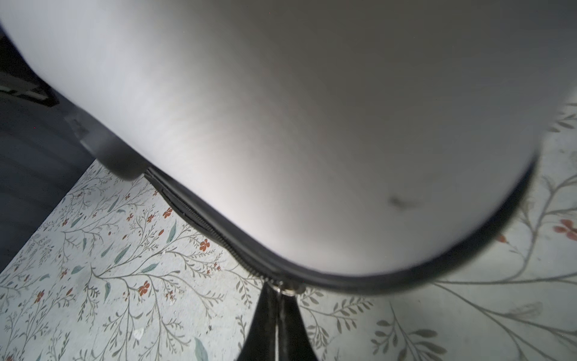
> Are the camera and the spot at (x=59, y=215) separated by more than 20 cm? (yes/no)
yes
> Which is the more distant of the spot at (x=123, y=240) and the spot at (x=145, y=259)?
the spot at (x=123, y=240)
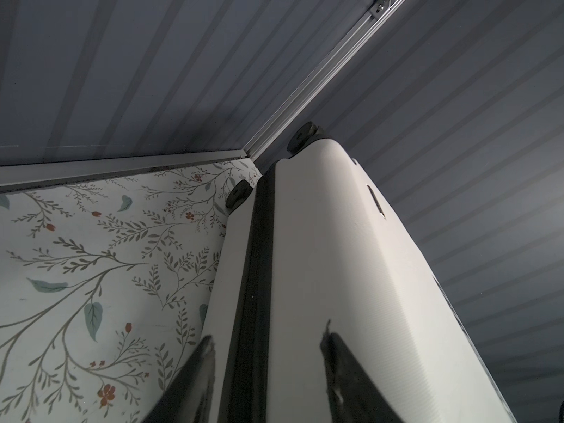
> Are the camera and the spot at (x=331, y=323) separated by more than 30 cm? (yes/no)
no
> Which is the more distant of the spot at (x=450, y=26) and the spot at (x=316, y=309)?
the spot at (x=450, y=26)
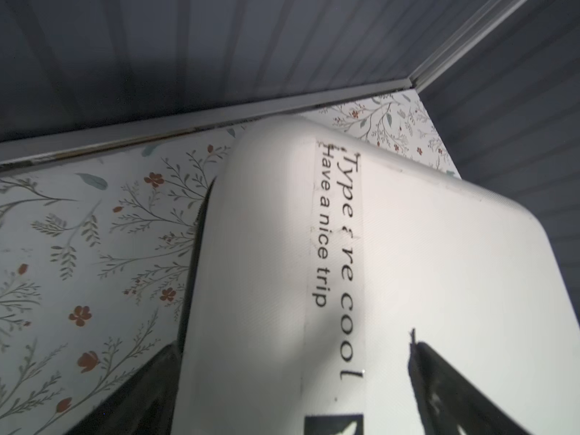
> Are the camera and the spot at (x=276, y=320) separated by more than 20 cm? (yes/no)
no
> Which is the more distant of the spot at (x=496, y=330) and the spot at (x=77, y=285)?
the spot at (x=77, y=285)
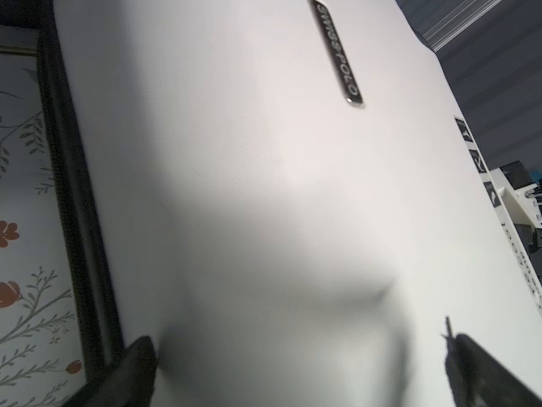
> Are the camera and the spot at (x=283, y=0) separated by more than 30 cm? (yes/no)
no
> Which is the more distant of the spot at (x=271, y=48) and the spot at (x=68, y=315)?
the spot at (x=68, y=315)
